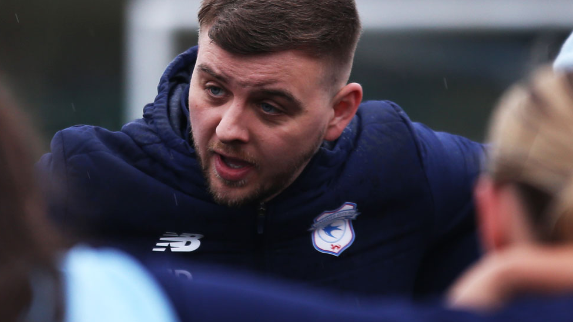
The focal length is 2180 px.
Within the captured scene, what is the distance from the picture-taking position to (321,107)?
5.67 meters

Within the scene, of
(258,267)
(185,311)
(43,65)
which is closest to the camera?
(185,311)

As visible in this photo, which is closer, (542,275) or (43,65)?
(542,275)

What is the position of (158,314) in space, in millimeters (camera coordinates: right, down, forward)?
(-151, 181, 2567)

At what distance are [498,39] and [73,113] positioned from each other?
15.0 ft

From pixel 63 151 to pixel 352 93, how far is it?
35.3 inches

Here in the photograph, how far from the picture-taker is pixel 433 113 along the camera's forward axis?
867 inches

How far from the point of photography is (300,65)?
221 inches

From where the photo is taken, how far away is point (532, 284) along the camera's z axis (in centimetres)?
271

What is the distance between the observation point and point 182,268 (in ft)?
16.2

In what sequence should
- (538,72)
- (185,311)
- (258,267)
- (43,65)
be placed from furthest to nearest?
(43,65) → (258,267) → (538,72) → (185,311)

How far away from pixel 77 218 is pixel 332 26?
3.40ft

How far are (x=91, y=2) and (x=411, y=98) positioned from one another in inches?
707

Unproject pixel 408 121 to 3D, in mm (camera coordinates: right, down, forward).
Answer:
(315, -101, 5647)

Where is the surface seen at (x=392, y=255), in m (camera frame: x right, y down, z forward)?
(0.26, 0.23, 5.33)

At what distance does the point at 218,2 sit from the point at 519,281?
9.99 feet

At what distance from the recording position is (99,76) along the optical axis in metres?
38.5

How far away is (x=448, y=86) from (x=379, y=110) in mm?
16751

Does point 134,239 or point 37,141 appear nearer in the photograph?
point 37,141

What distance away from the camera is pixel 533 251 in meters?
2.82

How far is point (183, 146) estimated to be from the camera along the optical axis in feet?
17.6

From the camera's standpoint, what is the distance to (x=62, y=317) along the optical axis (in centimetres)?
245

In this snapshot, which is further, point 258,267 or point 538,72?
point 258,267
